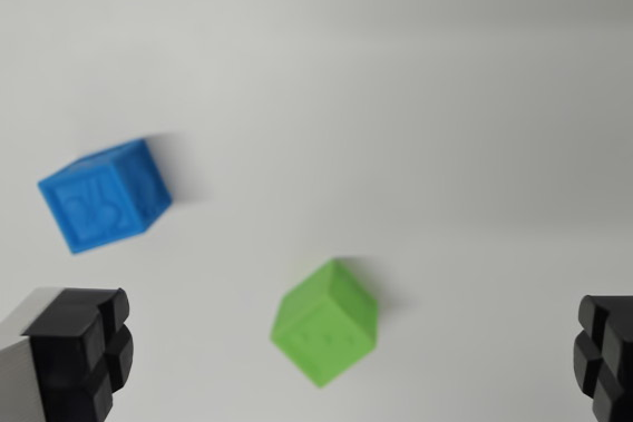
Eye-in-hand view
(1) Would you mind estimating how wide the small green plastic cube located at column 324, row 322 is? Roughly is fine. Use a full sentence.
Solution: In reality, the small green plastic cube located at column 324, row 322 is 8 centimeters wide.
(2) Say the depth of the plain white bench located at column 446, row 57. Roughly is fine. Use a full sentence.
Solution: The plain white bench lies at roughly 39 centimeters from the camera.
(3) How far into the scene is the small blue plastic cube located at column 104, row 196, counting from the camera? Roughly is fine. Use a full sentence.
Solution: The small blue plastic cube located at column 104, row 196 is at a depth of 37 centimeters.
